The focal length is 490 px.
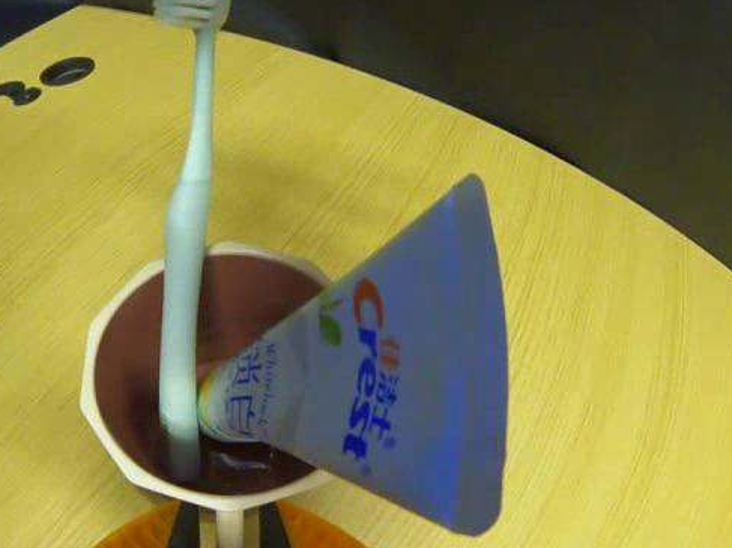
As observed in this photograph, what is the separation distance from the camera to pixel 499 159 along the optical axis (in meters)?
0.35

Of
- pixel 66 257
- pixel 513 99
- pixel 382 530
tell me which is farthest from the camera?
pixel 513 99

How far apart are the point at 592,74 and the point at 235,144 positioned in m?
0.26

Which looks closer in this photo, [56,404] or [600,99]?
[56,404]

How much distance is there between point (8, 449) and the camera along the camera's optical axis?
0.18 metres

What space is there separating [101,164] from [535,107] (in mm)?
324

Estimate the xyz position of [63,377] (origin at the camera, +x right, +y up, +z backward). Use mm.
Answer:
(-154, -63, -213)

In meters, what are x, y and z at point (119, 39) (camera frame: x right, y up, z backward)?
(-0.231, 0.279, -0.399)

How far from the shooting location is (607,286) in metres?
0.31

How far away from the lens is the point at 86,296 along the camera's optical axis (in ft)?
0.79

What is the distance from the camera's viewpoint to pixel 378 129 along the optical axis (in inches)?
13.91

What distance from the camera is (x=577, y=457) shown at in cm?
23.8

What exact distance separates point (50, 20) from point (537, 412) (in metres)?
0.68

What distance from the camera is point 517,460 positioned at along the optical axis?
23.3 centimetres

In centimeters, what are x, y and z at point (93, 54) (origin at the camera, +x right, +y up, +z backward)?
(-24.9, 25.4, -38.1)

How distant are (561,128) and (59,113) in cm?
40.3

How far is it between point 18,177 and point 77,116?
0.08 m

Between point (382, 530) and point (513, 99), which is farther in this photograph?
point (513, 99)

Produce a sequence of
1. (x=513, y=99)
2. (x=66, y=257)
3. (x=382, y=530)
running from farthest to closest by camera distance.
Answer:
(x=513, y=99) > (x=66, y=257) > (x=382, y=530)

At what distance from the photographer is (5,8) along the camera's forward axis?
0.40 metres

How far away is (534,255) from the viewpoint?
1.015 ft

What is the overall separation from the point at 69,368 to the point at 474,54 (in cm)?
35.0

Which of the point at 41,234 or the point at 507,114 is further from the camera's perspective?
the point at 507,114
